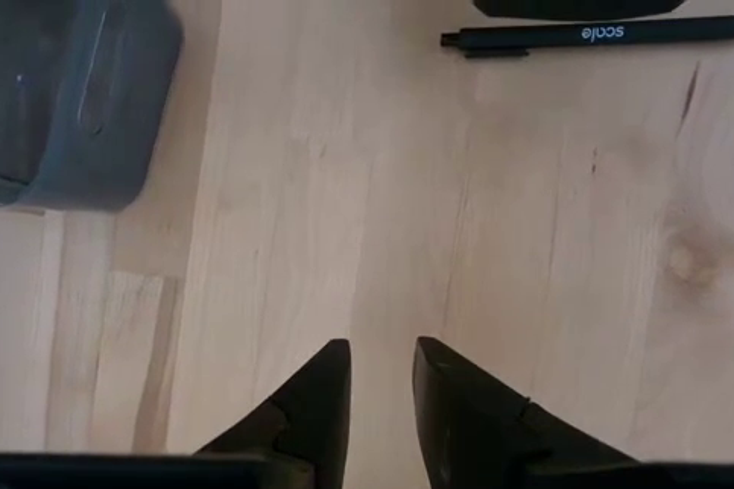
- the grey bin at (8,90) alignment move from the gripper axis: 20 cm to the left, 6 cm up
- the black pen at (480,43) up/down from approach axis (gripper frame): 8 cm up
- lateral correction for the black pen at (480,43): Right
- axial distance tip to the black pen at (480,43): 16 cm
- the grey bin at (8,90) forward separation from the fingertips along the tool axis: 21 cm
